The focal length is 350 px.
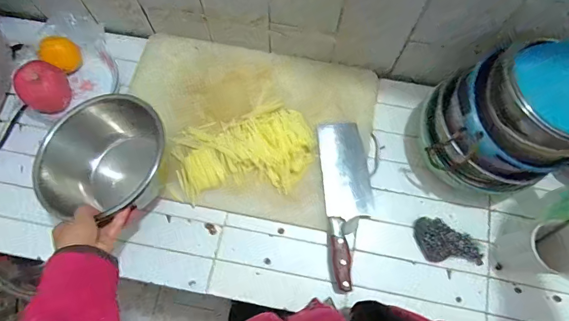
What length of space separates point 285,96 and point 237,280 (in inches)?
14.20

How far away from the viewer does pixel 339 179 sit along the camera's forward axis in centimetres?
65.7

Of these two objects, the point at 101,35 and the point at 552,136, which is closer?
the point at 552,136

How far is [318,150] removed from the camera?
0.664 metres

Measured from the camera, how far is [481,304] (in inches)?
23.92

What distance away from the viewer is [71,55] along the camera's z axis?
0.704m

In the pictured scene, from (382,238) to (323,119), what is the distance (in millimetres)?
245

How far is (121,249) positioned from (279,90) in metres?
0.416

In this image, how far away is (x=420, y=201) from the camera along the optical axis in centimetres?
66.5

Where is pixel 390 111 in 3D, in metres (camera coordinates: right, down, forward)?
(0.212, -0.097, 0.709)

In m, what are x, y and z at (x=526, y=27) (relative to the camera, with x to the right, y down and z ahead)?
(0.366, -0.200, 0.536)

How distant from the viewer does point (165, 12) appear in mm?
701

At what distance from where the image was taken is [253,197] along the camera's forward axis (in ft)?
2.137

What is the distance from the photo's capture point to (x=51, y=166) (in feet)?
1.860

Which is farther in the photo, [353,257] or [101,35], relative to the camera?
[101,35]

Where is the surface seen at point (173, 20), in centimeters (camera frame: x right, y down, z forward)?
(-22.3, -28.1, 71.2)

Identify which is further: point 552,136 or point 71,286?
point 552,136

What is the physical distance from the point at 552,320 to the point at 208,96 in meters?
0.741

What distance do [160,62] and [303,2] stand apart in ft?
1.072

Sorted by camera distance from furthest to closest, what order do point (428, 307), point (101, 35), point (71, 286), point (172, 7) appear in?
point (101, 35), point (172, 7), point (428, 307), point (71, 286)

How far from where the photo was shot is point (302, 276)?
0.624 metres

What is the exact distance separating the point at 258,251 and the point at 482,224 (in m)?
0.413

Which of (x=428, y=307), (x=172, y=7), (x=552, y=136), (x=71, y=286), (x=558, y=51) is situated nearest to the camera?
(x=71, y=286)
